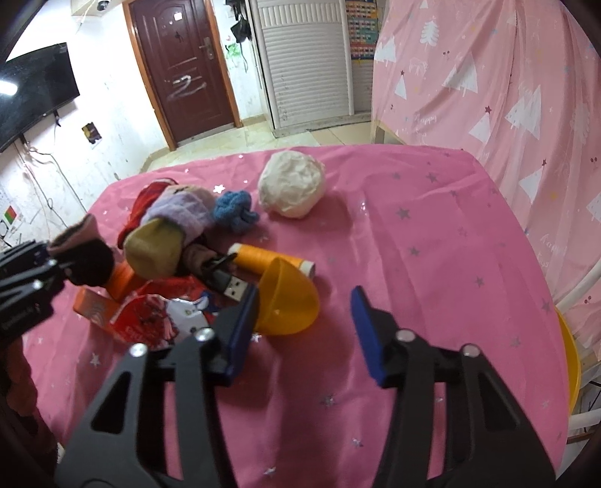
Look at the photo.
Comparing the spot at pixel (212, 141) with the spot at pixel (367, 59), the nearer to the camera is the spot at pixel (367, 59).
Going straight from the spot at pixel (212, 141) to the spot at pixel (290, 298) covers 251 cm.
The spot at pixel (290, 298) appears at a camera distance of 11 cm.
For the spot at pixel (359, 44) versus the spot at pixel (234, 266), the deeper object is the spot at pixel (359, 44).
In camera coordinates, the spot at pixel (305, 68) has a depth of 155 cm.
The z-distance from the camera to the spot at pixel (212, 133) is 230 cm.
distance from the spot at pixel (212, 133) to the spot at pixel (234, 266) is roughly 266 cm
